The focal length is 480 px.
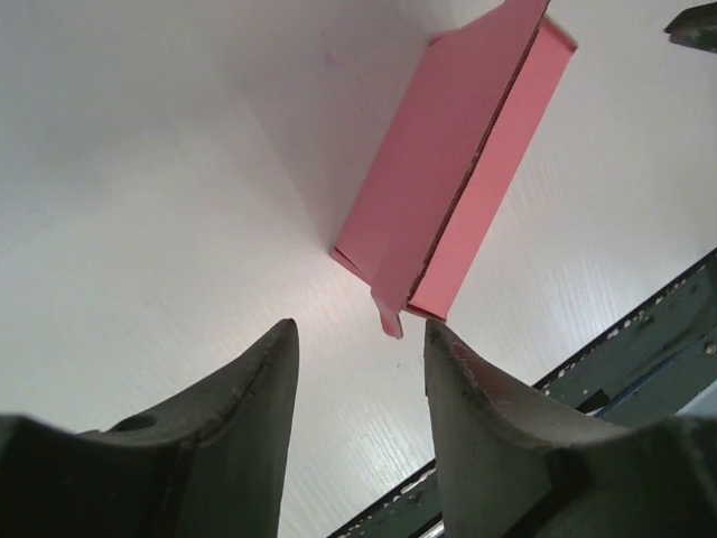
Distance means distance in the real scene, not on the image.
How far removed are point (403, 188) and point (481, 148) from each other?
0.157 feet

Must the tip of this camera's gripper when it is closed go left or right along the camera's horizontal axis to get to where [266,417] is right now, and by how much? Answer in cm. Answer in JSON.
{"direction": "left", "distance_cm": 2.0}

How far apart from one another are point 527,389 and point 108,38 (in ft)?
0.702

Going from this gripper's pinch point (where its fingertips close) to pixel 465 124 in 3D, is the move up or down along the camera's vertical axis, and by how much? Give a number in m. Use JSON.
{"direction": "up", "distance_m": 0.073}

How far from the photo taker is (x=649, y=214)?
34.1 cm

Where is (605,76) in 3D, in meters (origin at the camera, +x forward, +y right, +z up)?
(0.296, 0.154, 0.120)

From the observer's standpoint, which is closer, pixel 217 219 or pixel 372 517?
pixel 217 219

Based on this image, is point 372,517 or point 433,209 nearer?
point 433,209

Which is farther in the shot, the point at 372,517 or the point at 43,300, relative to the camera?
the point at 372,517

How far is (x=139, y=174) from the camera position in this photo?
22.0cm

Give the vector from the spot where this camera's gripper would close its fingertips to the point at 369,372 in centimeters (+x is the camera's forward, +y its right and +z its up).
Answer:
(14.5, 0.6, -4.5)

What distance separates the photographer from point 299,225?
25.4 centimetres

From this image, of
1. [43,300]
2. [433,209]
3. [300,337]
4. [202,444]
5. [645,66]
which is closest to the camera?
[202,444]

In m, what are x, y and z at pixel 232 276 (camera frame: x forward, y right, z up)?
(0.249, -0.065, -0.004)

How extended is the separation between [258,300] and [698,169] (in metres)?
0.329

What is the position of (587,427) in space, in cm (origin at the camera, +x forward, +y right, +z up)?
(6.4, 3.1, -2.1)

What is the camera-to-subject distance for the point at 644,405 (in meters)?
0.393

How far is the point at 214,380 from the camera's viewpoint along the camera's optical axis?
0.096 meters

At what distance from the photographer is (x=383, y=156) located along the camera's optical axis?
24.9cm

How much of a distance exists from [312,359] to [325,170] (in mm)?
107

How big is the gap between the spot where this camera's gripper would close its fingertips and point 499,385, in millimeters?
64

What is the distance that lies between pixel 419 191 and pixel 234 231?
0.099 m

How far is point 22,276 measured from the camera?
0.706 feet

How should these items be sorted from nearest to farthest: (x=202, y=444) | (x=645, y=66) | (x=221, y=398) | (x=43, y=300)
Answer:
(x=202, y=444)
(x=221, y=398)
(x=43, y=300)
(x=645, y=66)

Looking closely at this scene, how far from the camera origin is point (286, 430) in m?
0.123

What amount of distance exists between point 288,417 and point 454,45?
0.588 ft

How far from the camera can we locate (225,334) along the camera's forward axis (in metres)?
0.256
